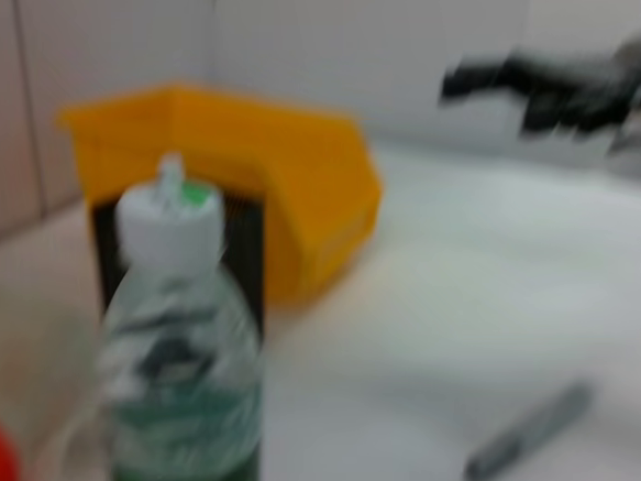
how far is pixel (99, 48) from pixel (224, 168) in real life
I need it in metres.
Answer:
Approximately 0.289 metres.
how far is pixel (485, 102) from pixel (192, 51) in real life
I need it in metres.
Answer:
Approximately 0.374 metres.
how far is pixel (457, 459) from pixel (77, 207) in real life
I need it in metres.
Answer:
Approximately 0.435 metres.
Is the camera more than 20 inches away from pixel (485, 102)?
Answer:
yes
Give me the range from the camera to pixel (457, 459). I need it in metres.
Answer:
About 0.361 metres.
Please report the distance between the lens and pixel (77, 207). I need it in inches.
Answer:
Around 25.0 inches.
